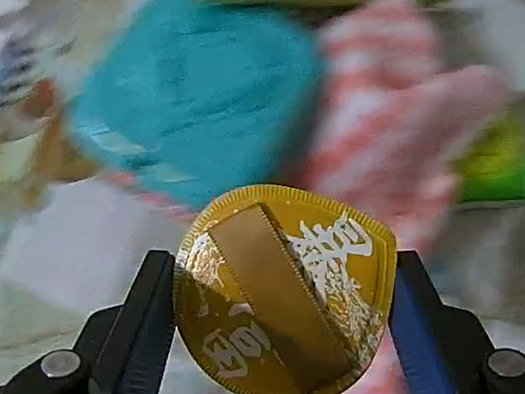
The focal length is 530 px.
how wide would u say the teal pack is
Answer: I'd say 7.9 cm.
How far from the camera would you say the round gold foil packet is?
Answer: Close to 11.0 cm.
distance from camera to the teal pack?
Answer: 18.5 cm or so.
